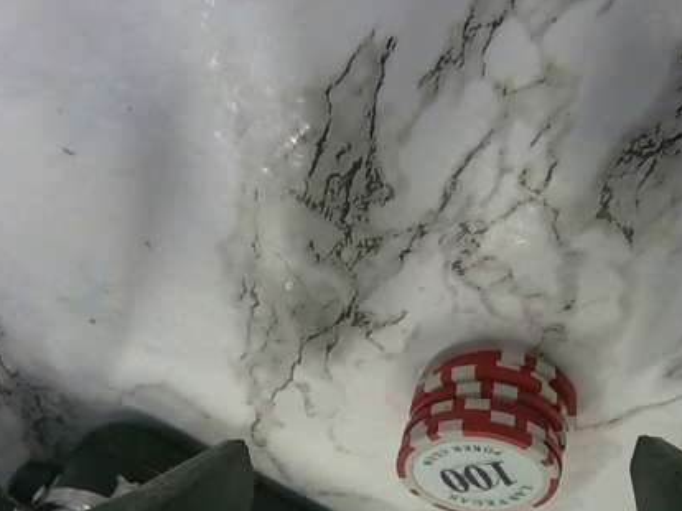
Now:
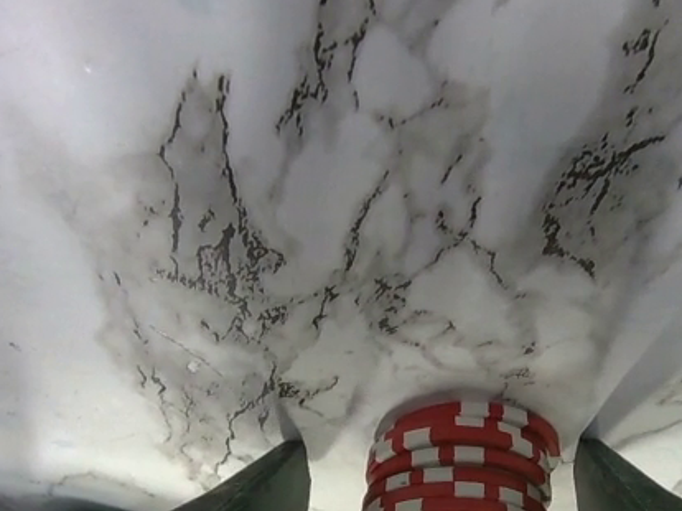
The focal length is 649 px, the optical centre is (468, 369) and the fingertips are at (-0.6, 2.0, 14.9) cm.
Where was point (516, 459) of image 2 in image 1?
[543, 402]
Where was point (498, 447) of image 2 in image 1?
[529, 390]
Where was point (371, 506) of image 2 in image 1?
[415, 427]
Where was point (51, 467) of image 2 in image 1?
[130, 373]
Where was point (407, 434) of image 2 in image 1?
[455, 369]
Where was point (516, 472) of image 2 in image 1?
[542, 413]
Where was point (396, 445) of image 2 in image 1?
[444, 378]
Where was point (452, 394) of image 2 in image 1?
[495, 343]
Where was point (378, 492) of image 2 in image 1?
[422, 415]
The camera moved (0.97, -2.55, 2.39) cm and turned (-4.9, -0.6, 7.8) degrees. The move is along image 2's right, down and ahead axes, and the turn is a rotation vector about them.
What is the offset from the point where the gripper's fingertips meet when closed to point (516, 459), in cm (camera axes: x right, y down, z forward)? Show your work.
Same point in image 1: (543, 402)
Lens distortion: small
With the camera's turn undone = (543, 402) rotated by (4.9, 0.6, -7.8) degrees = (550, 336)
Disparity in y = 336 - 459 = -123 px
Pixels from centre = 336 - 369 = -33 px
Depth = (focal length * move down - pixels from centre * move ahead) / disparity = (649 * (-2.55) - (-33) * 2.39) / (-123) = (-1654.95 - (-78.87)) / (-123) = -1576.08 / (-123) = 12.8 cm
Right of the camera = (x - centre x) * depth / focal length = (516 - 468) * 12.8 / 649 = 0.9 cm
Down from the camera = (y - centre y) * depth / focal length = (459 - 369) * 12.8 / 649 = 1.8 cm
Offset = (right, down, depth) - fingertips = (0.9, 1.8, 12.8) - (-0.6, 2.0, 14.9) = (1.5, -0.2, -2.1) cm
Would the fingertips close on that exact spot? maybe
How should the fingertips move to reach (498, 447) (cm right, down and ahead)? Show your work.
Same point in image 1: (529, 390)
Lens distortion: small
With the camera's turn undone = (529, 390) rotated by (4.9, 0.6, -7.8) degrees = (534, 326)
Disparity in y = 326 - 447 = -121 px
Pixels from centre = 326 - 369 = -43 px
Depth = (focal length * move down - pixels from centre * move ahead) / disparity = (649 * (-2.55) - (-43) * 2.39) / (-121) = (-1654.95 - (-102.77)) / (-121) = -1552.18 / (-121) = 12.8 cm
Right of the camera = (x - centre x) * depth / focal length = (498 - 468) * 12.8 / 649 = 0.6 cm
Down from the camera = (y - centre y) * depth / focal length = (447 - 369) * 12.8 / 649 = 1.5 cm
Offset = (right, down, depth) - fingertips = (0.6, 1.5, 12.8) - (-0.6, 2.0, 14.9) = (1.2, -0.5, -2.1) cm
Would the fingertips close on that exact spot? no
